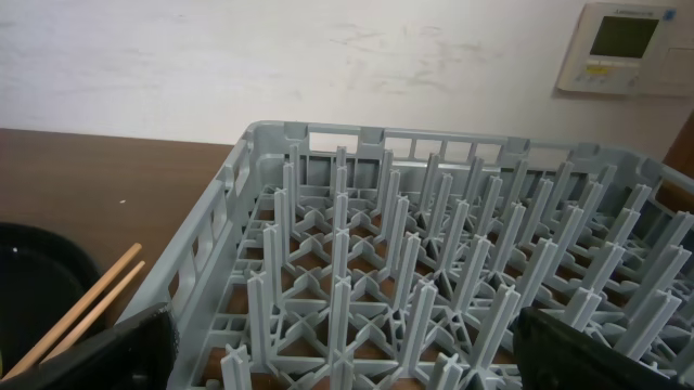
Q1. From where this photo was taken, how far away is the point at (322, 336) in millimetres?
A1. roughly 274 mm

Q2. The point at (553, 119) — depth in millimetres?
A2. roughly 626 mm

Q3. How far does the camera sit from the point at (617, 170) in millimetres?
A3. roughly 468 mm

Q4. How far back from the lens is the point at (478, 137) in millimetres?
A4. roughly 442 mm

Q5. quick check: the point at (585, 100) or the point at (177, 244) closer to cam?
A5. the point at (177, 244)

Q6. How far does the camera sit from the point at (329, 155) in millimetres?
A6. roughly 468 mm

